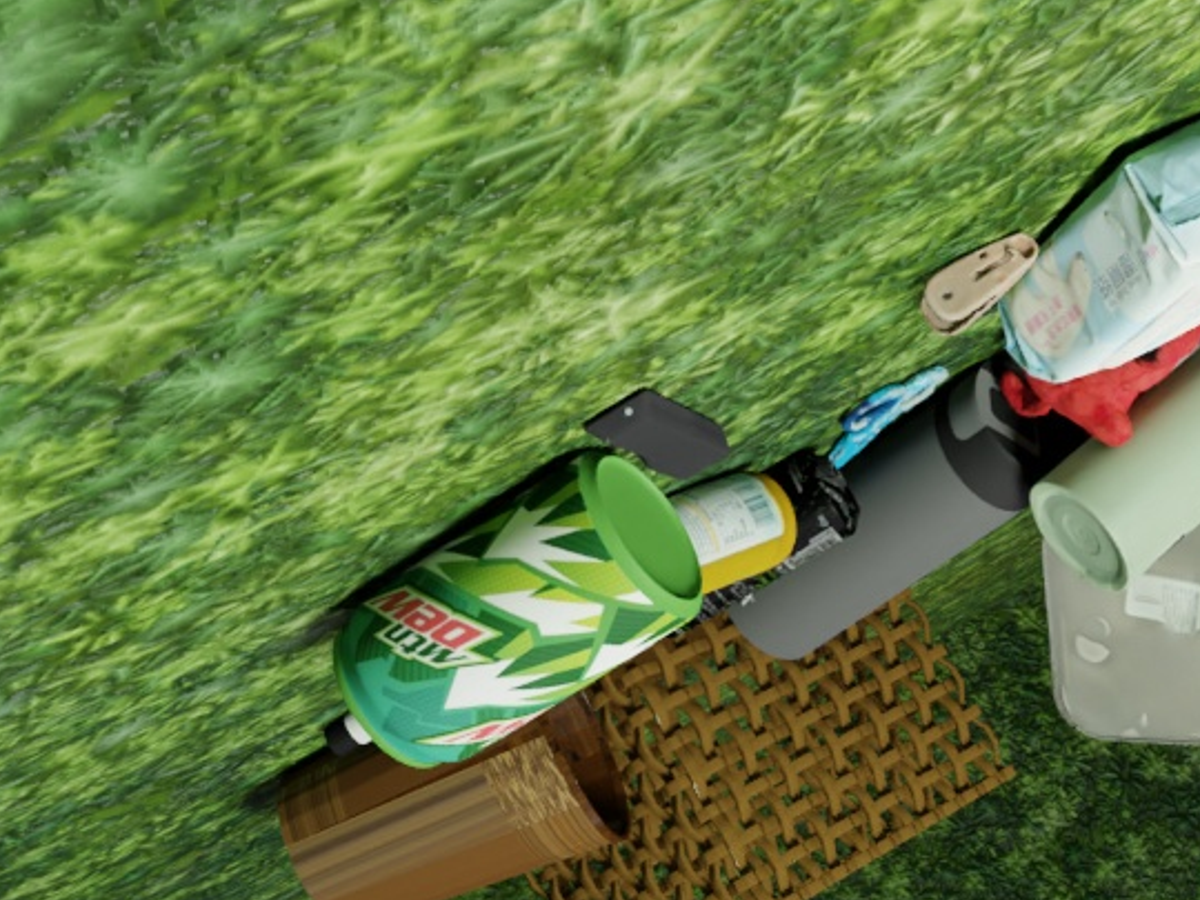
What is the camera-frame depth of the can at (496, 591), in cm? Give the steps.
Edges: (347, 721), (678, 514)
Real size parallel to the image plane ≈ 16.7 cm
Size in pixels = √((678 − 347)² + (721 − 514)²) = 390 px
Focal length ≈ 2040 px
Distance from the camera = focal length × real size / size in pixels = 2040 × 16.7 / 390 = 87.4 cm
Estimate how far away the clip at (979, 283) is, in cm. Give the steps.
Edges: (923, 318), (1035, 240)
Real size parallel to the image plane ≈ 6.1 cm
Size in pixels = √((1035 − 923)² + (318 − 240)²) = 136 px
Distance from the camera = focal length × real size / size in pixels = 2040 × 6.1 / 136 = 91.5 cm
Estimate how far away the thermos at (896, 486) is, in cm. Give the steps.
Edges: (764, 654), (1045, 420)
Real size parallel to the image plane ≈ 21.9 cm
Size in pixels = √((1045 − 764)² + (654 − 420)²) = 366 px
Distance from the camera = focal length × real size / size in pixels = 2040 × 21.9 / 366 = 122.1 cm
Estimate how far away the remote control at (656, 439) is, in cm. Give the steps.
Edges: (611, 405), (718, 462)
Real size parallel to the image plane ≈ 5.2 cm
Size in pixels = √((718 − 611)² + (462 − 405)²) = 121 px
Distance from the camera = focal length × real size / size in pixels = 2040 × 5.2 / 121 = 87.7 cm
